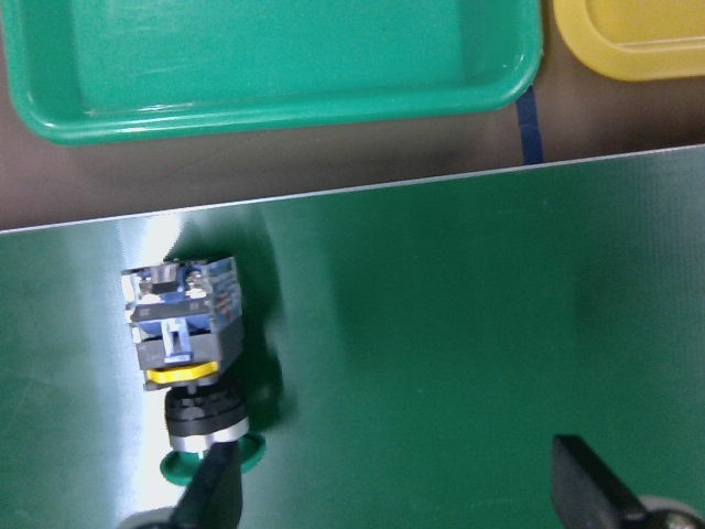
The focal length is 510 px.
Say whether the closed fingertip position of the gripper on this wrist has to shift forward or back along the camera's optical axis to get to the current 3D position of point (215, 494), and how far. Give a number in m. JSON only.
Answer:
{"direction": "back", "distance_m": 0.039}

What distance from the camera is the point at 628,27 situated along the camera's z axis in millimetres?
252

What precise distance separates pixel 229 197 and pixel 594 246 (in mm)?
175

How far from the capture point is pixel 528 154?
0.855ft

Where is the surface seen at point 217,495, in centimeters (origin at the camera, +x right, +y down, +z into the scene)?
(-3.3, 5.5, 12.2)

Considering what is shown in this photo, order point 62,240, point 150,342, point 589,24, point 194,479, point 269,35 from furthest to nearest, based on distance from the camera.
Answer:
point 269,35, point 589,24, point 62,240, point 150,342, point 194,479

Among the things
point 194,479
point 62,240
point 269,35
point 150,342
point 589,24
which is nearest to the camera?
point 194,479

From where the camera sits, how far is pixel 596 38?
8.90 inches

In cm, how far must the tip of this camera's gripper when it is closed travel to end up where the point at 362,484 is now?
5.8

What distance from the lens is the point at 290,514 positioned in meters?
0.21

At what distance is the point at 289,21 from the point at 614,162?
6.60 inches

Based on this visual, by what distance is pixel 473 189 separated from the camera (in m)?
0.20

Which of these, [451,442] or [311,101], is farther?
[311,101]

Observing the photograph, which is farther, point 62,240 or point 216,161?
point 216,161

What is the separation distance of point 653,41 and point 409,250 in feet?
0.57

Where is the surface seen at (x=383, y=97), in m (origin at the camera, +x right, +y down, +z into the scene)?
(0.013, -0.077, 0.237)

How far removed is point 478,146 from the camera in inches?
10.27

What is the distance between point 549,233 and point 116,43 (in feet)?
0.75

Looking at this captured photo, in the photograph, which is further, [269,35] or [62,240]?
[269,35]

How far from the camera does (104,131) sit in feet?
0.79

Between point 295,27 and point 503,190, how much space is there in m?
0.14

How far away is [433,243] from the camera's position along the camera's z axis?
199 millimetres

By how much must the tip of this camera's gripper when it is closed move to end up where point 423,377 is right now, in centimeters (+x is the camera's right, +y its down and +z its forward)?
(1.6, -1.3, 4.4)

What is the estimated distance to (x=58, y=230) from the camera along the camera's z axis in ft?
0.67

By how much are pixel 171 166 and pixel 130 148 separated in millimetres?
23

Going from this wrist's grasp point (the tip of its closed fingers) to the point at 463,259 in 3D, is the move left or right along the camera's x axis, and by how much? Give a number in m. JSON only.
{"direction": "right", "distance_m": 0.030}

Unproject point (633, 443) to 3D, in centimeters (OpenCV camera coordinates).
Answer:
(11.1, 7.1, 20.2)
